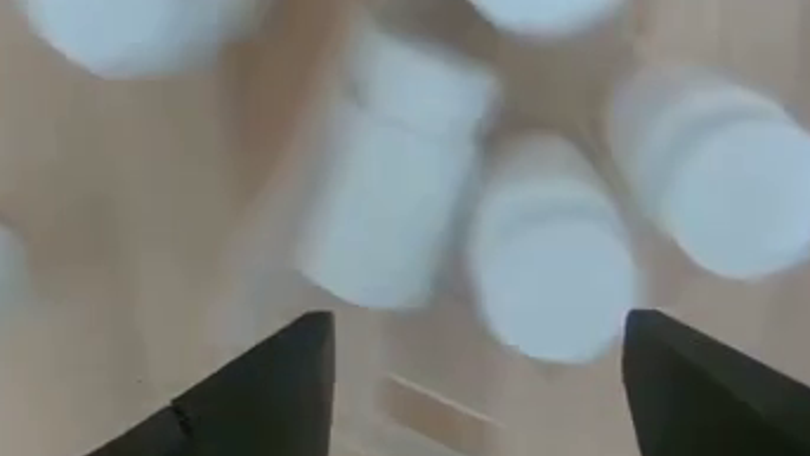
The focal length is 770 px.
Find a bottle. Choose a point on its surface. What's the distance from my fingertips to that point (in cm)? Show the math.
Where the fingertips would meet: at (484, 339), depth ≈ 10.9 cm
Bottle: at (728, 168), depth ≈ 15.9 cm
Forward = object depth - fingertip depth = 15.9 - 10.9 = 5.0 cm
Right of the fingertips ≈ 5.5 cm
Down from the fingertips ≈ -2.7 cm
Total distance = √(forward² + right² + down²) = √(5.0² + 5.5² + (-2.7)²) = 7.9 cm
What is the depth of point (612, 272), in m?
0.168
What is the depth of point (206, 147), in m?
0.245
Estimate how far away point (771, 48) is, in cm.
22.2
